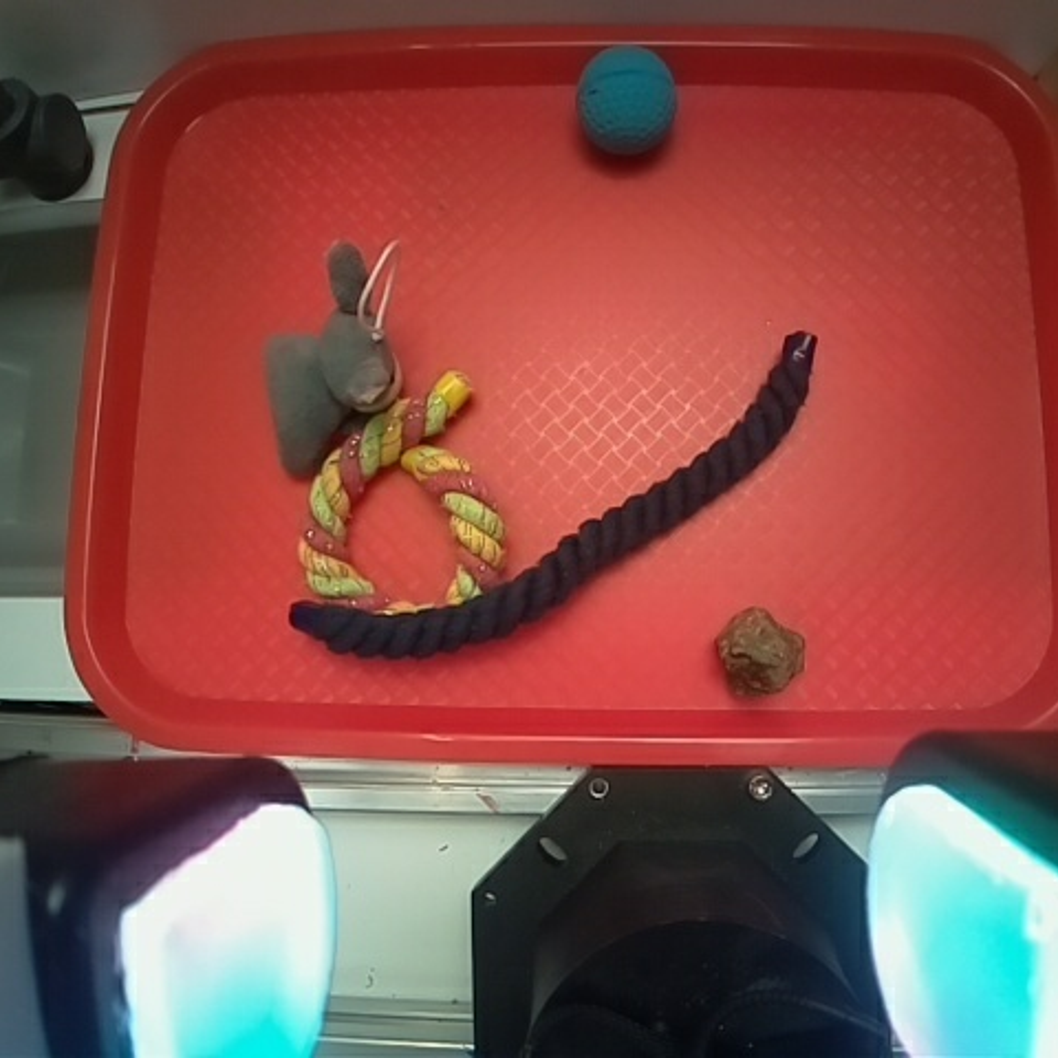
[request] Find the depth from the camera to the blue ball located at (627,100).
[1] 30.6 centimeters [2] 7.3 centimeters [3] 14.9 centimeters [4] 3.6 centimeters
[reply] 1
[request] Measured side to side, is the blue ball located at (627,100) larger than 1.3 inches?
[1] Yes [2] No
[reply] 1
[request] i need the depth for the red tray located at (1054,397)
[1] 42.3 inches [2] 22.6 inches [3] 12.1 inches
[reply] 3
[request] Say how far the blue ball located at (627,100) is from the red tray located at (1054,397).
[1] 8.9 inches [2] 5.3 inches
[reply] 1
